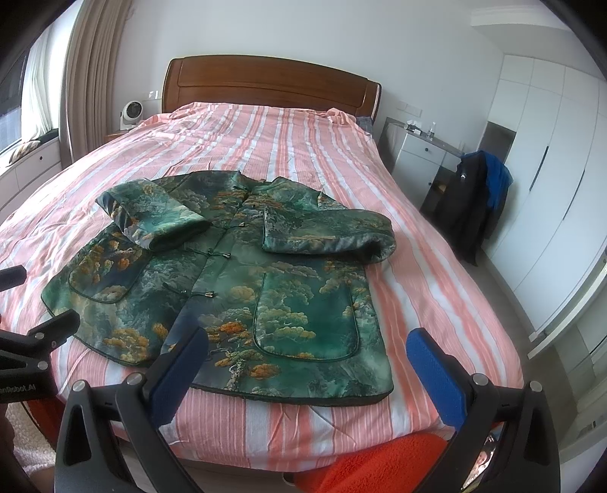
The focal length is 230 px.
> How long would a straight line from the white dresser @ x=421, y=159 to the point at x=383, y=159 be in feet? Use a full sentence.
Measured in 3D, the distance from the white dresser @ x=421, y=159 to the point at x=383, y=159 is 1.1 ft.
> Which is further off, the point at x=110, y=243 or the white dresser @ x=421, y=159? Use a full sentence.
In this photo, of the point at x=110, y=243 and the white dresser @ x=421, y=159, the more distant one is the white dresser @ x=421, y=159.
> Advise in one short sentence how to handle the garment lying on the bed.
Grip the fabric gently by its edges and fold it slowly so the fastenings do not snag.
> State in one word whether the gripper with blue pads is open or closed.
Open
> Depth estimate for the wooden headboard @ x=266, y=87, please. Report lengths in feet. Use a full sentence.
In this image, the depth of the wooden headboard @ x=266, y=87 is roughly 4.8 ft.
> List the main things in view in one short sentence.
A bed with a striped cover and wooden headboard, a green patterned jacket, white cabinets, a curtain and dark hanging clothes are in view.
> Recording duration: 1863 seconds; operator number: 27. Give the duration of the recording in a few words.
1863 seconds
